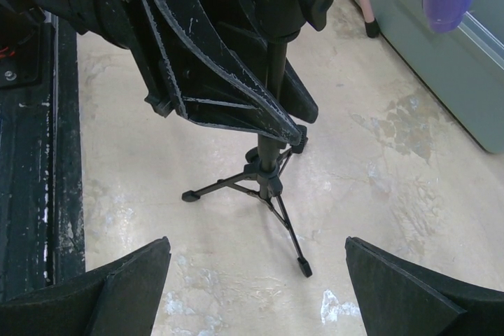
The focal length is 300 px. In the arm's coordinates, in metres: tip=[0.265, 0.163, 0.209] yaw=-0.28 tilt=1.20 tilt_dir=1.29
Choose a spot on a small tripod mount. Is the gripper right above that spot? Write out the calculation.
Small tripod mount: at (268, 183)
Spot straight below the gripper: (255, 289)
Offset right in the image ~ 0.011 m
Offset up in the image ~ 0.083 m
Image right, in the arm's axes = (cos(yaw), sin(yaw)) = (cos(-0.28), sin(-0.28)) = (0.961, -0.276)
Image up, in the arm's axes = (-sin(yaw), cos(yaw)) = (0.276, 0.961)
Move = offset right * image right + offset up * image up = 0.011 * (0.961, -0.276) + 0.083 * (0.276, 0.961) = (0.033, 0.077) m
New position = tip + move = (0.265, 0.163) + (0.033, 0.077) = (0.298, 0.240) m
Distance to move = sqrt(0.033**2 + 0.077**2) = 0.084 m
Lined up (within 0.02 m)? 0.084 >= 0.02, so no
